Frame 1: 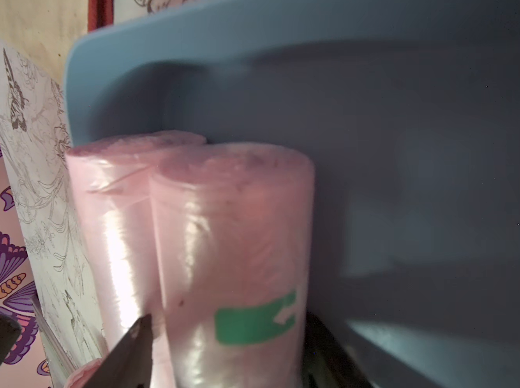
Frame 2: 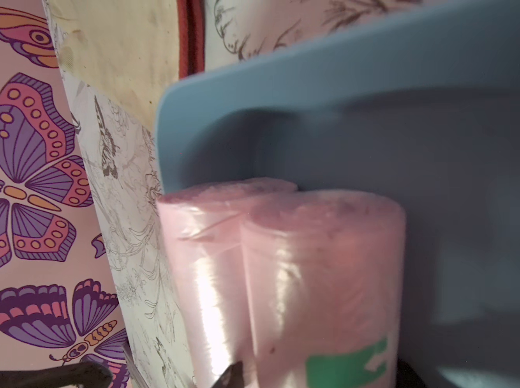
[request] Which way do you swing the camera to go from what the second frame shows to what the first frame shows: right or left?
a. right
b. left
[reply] a. right
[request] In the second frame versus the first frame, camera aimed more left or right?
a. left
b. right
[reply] a. left
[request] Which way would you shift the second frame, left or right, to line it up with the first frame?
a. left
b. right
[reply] a. left
